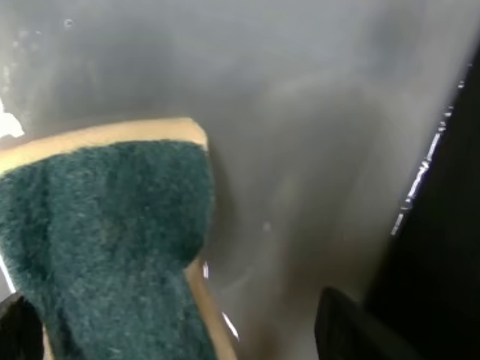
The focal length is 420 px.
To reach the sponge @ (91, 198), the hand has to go left.
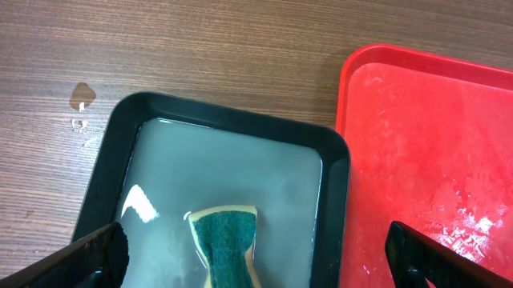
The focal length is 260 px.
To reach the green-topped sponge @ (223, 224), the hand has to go left.
